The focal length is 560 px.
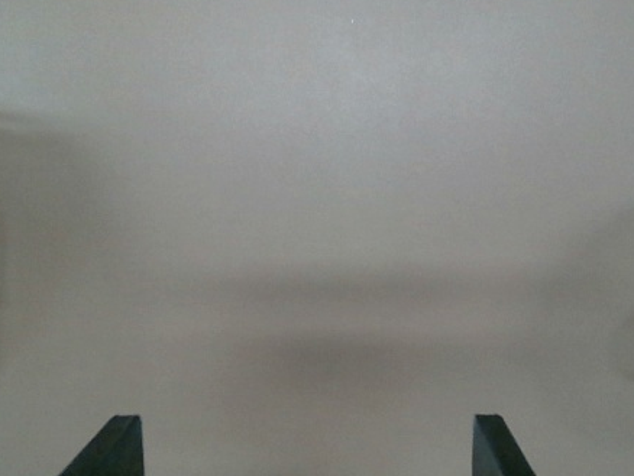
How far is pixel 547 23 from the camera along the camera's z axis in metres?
0.522

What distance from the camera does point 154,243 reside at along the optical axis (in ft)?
1.966

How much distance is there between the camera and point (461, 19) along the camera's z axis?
0.530 metres

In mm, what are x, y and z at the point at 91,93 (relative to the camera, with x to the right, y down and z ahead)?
(-231, -149, 580)

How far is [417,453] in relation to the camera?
608 mm

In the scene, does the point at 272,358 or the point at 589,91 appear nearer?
the point at 589,91

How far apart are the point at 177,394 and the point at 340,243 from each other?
24.6cm

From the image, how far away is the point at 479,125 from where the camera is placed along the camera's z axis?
1.787ft

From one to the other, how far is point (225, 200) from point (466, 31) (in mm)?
295

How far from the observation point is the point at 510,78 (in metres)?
0.535

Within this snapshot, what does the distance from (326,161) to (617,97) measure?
0.960ft

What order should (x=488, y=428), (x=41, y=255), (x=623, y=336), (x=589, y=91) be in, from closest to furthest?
1. (x=488, y=428)
2. (x=589, y=91)
3. (x=623, y=336)
4. (x=41, y=255)

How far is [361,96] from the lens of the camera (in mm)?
552

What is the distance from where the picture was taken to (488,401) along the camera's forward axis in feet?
1.938

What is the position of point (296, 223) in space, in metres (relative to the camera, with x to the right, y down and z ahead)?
(-0.021, -0.015, 0.580)

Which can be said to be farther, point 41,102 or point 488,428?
point 41,102

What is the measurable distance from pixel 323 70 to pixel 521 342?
1.132ft

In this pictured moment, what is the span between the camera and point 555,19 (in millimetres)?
521

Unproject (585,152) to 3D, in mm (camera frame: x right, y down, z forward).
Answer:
(266, -85, 539)

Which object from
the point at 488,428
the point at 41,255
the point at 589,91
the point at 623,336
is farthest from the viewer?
the point at 41,255

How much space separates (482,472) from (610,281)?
0.477m

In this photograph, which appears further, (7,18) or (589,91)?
(7,18)

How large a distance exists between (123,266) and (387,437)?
33.6cm
